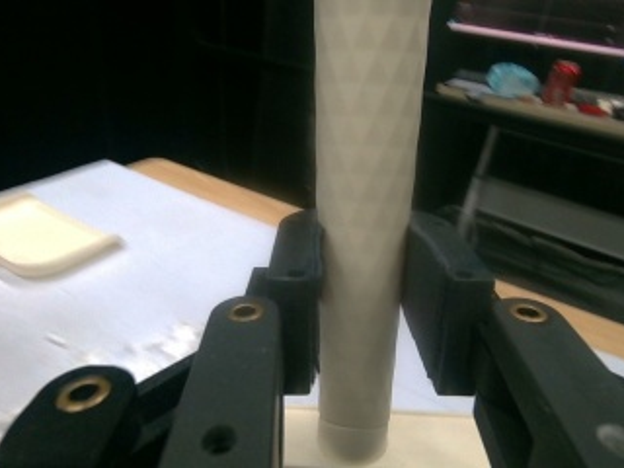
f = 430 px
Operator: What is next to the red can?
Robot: A pale blue, crumpled-looking item is next to the red can on the shelf.
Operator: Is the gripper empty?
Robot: No, the gripper is holding an upright, pale textured handle.
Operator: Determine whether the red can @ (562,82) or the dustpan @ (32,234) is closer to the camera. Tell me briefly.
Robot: The nearer one is the dustpan.
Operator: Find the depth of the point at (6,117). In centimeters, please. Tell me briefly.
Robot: Roughly 100.7 centimetres from the viewpoint.
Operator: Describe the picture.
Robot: A black gripper holds a pale, textured handle upright at a white-topped table, with a cream tray-like object to the left and a cluttered shelf in the dark background.
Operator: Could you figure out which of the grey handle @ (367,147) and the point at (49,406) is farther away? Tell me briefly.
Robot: The grey handle @ (367,147) is more distant.
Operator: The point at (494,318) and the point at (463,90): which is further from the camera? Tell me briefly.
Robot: The point at (463,90) lies farther out.
